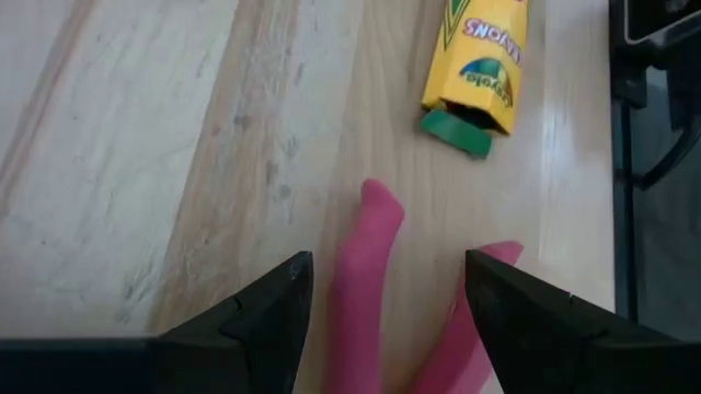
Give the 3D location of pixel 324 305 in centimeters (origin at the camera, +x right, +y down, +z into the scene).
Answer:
(-1.0, 3.5, 11.7)

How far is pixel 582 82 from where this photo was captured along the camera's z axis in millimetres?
178

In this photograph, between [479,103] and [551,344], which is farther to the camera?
[479,103]

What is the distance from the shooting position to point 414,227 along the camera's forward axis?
133 millimetres

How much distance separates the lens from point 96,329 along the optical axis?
97 millimetres

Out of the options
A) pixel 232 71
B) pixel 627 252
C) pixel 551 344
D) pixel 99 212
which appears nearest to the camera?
pixel 551 344

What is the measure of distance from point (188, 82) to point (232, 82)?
0.55 inches

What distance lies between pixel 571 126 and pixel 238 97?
0.501 ft

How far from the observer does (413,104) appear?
0.143 meters

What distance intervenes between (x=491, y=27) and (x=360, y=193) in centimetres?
8.3

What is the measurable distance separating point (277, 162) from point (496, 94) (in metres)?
0.084

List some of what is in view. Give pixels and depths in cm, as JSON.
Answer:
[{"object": "yellow crayon box", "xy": [480, 60], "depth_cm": 13.3}]

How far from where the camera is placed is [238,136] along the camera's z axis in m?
0.119

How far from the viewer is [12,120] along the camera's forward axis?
100 mm

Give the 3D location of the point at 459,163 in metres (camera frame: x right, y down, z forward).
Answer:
(0.043, -0.015, 0.145)

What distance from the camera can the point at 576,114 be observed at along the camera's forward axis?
6.79 inches

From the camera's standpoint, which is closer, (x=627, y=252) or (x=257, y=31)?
(x=257, y=31)

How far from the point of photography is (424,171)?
13.9 cm
